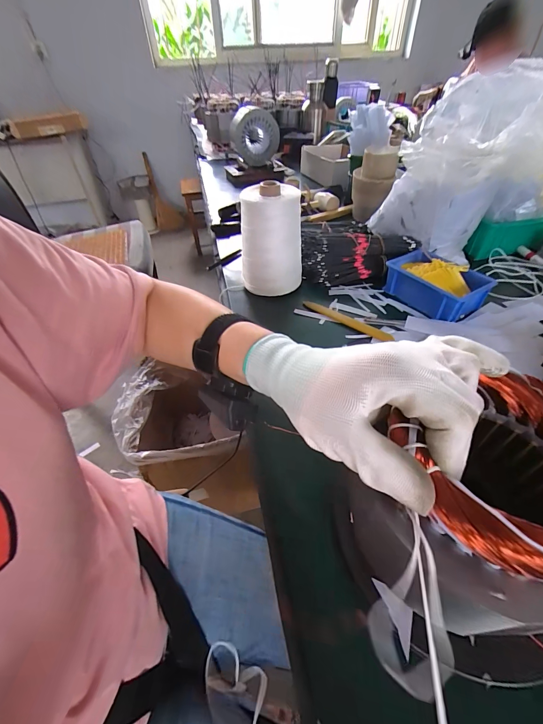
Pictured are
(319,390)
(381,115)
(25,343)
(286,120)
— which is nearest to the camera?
(319,390)

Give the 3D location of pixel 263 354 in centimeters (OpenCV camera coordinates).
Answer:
(-0.6, -0.6, 24.0)

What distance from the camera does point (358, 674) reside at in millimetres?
204

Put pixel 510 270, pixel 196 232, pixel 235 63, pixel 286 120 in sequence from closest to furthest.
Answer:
pixel 510 270
pixel 286 120
pixel 235 63
pixel 196 232

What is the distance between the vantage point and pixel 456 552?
166mm

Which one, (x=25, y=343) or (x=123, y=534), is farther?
(x=123, y=534)

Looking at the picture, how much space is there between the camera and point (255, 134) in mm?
1007

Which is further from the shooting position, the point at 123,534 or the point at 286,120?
the point at 286,120

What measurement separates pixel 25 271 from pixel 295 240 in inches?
16.01

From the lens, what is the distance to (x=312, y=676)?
21.0 centimetres

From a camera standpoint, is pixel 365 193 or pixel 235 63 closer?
pixel 365 193

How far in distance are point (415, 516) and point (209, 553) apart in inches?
14.04

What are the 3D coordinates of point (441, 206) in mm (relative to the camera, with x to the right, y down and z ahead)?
(291, -268, 524)

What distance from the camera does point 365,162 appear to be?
73.7cm

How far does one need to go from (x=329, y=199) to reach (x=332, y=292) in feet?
1.33

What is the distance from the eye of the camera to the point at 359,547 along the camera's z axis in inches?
9.98

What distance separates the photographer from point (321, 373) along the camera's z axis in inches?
7.75

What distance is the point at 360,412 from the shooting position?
177 mm

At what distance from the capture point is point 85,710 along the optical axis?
253mm

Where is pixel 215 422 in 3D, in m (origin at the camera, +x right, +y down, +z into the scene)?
(-0.208, 0.225, 1.134)

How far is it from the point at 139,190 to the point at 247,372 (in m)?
2.75

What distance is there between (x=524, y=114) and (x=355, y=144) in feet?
1.49

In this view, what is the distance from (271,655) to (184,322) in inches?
17.05
